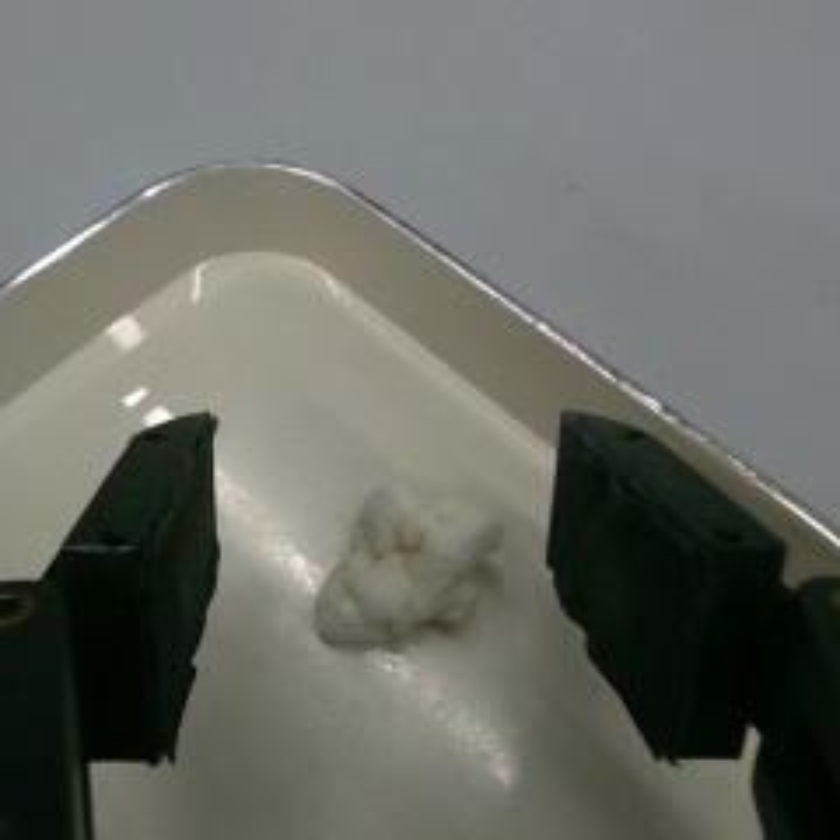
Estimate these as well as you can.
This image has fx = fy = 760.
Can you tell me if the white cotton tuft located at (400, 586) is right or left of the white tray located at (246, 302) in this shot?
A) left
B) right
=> B)
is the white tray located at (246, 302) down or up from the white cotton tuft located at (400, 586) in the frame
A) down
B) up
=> B)
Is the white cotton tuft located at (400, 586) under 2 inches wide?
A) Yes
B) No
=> A)
